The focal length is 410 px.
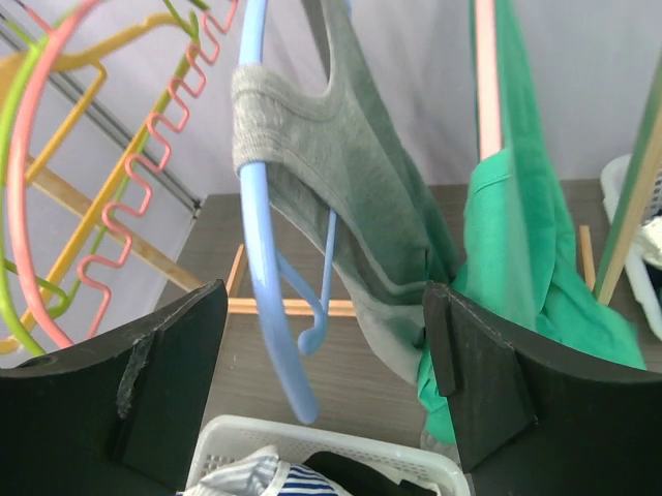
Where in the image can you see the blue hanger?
(263, 300)

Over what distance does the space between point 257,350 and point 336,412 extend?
0.605ft

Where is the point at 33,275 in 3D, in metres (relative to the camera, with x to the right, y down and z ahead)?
(-0.200, 0.019, 0.268)

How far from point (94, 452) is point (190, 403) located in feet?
0.154

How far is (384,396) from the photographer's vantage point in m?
0.580

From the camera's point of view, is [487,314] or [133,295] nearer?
[487,314]

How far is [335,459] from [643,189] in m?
0.400

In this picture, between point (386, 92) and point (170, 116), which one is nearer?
point (386, 92)

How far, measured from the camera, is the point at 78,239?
40.3cm

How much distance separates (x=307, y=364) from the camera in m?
0.651

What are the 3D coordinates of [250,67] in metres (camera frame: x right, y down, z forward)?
(-0.035, -0.078, 0.174)

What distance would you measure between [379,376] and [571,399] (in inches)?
22.13

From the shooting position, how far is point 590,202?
61.6 cm

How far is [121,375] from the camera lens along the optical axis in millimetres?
79

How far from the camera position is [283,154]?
18.6 centimetres

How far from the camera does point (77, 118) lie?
418mm

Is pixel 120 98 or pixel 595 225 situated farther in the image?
pixel 120 98

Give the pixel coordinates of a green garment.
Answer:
[517,248]

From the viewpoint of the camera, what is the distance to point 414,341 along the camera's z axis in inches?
16.77
